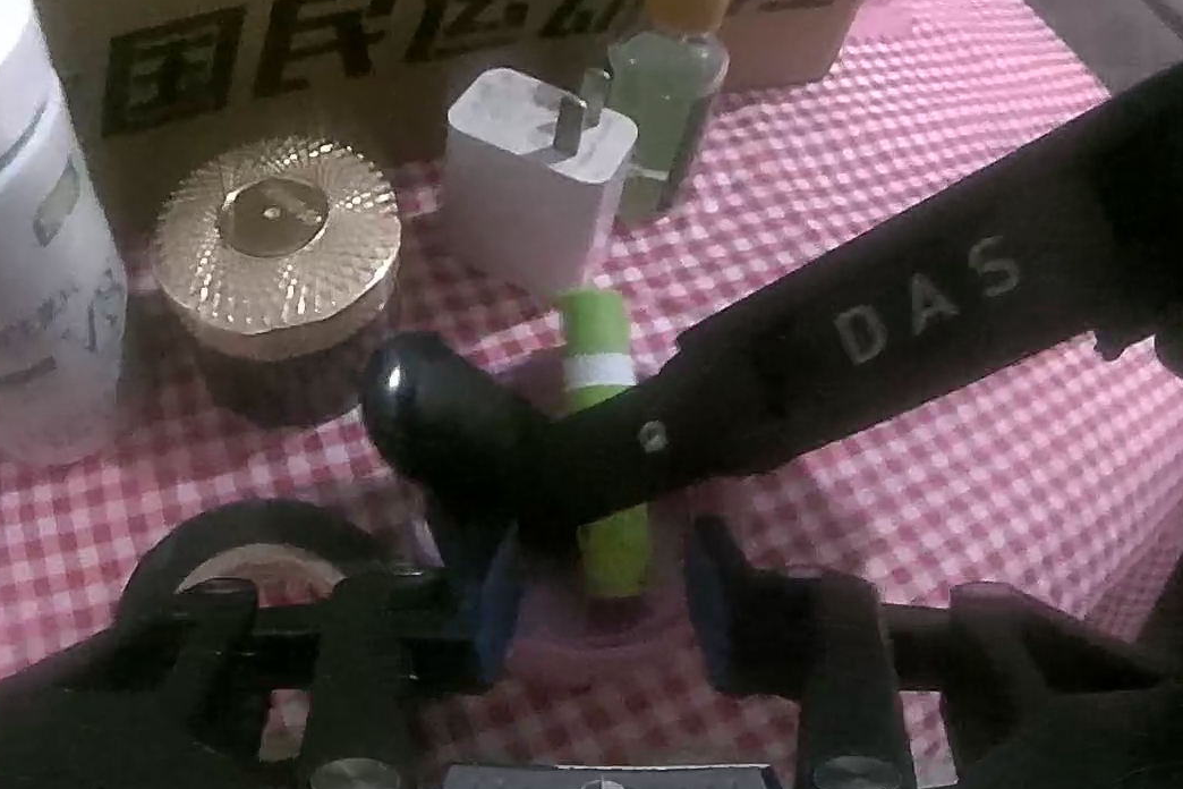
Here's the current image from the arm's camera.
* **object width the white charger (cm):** 4
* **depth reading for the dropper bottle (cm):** 21
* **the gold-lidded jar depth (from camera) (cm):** 17
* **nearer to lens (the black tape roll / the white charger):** black tape roll
